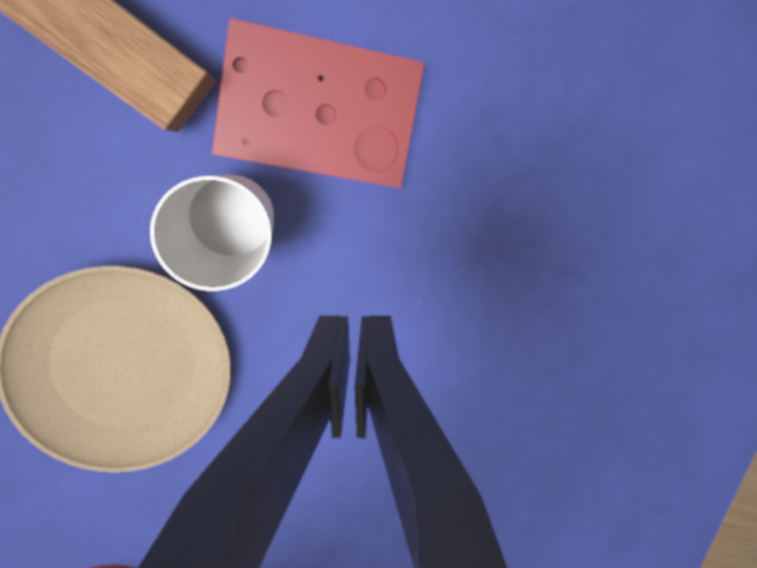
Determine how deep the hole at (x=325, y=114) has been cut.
8mm
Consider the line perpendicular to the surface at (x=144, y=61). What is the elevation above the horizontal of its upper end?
90 degrees
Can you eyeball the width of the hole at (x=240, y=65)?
9mm
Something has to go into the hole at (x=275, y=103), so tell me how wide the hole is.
16mm
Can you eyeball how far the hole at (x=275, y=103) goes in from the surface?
6mm
